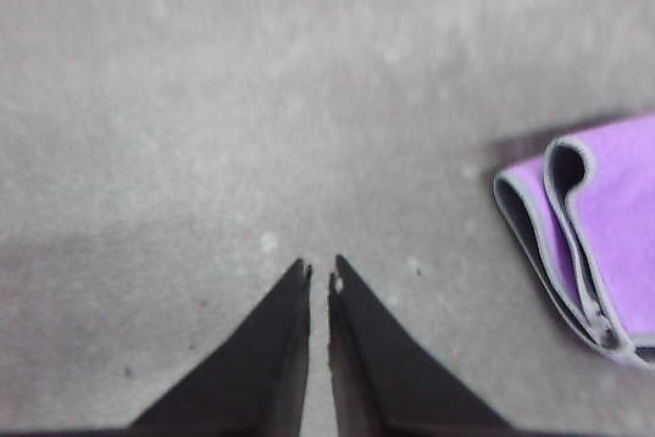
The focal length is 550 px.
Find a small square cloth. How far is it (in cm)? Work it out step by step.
Pixel: (597, 210)
Opposite edges: (593, 128), (593, 347)
Span in pixels = 347 - 128 = 219 px
Real span ~ 11.2 cm
Depth = focal length * real span / span in pixels = 550 * 11.2 / 219 = 28.1 cm
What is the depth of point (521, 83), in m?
0.37
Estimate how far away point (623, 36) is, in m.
0.40
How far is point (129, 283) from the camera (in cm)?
26.6
